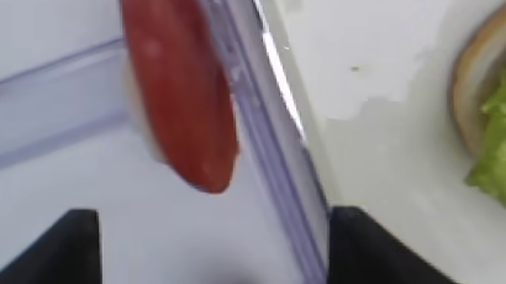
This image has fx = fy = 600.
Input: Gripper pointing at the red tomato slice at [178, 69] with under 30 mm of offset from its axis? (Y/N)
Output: Y
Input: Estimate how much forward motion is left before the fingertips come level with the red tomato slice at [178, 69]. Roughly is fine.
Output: Still 7 cm.
